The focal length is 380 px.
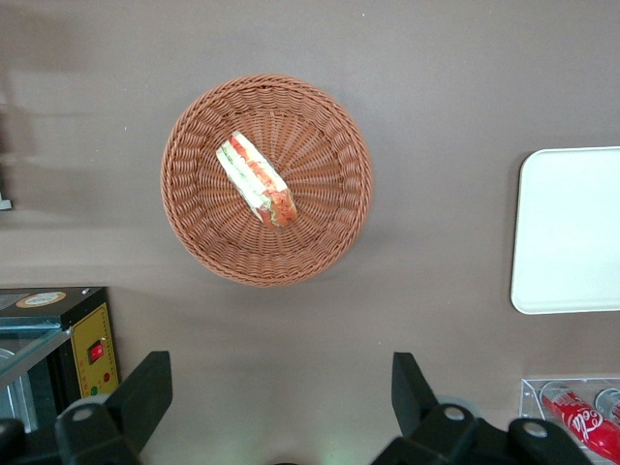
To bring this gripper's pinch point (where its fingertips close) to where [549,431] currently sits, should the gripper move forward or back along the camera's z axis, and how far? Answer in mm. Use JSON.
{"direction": "back", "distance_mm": 70}

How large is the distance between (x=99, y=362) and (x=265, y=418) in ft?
0.959

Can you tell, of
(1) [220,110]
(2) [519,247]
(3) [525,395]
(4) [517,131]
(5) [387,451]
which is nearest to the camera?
(5) [387,451]

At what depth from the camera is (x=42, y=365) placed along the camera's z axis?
1.611 ft

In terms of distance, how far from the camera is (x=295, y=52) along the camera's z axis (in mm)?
537

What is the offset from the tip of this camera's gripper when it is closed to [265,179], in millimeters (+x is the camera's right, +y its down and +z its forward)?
(-45, -123, 299)

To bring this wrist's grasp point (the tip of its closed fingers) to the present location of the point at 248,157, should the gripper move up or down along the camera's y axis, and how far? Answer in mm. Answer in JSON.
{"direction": "up", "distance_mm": 158}

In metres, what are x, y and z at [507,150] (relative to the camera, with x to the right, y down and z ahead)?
(0.296, -0.132, 0.568)

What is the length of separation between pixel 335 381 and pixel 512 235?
0.381 metres

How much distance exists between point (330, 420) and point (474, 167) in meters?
0.495

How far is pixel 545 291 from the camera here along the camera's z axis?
2.019 ft

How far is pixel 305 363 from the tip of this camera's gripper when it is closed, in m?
0.508

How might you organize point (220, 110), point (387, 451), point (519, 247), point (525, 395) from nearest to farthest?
point (387, 451) → point (220, 110) → point (519, 247) → point (525, 395)

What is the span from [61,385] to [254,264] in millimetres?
305

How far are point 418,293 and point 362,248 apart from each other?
0.399ft

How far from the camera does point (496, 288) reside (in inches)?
24.26

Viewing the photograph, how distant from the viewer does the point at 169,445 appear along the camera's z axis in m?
0.680

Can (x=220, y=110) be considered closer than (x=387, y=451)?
No

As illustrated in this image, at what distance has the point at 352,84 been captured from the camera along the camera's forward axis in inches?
21.51

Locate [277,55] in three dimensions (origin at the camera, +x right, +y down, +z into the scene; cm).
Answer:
(-5.0, -26.1, 53.7)

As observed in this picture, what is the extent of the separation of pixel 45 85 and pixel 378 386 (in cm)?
70.6

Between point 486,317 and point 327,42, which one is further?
point 486,317

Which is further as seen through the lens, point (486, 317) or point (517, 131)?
point (486, 317)

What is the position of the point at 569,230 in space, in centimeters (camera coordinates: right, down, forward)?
(40.8, -1.2, 59.3)

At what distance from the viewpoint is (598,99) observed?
0.552 m

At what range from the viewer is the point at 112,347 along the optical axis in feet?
2.023

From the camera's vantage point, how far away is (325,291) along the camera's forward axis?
0.615 meters
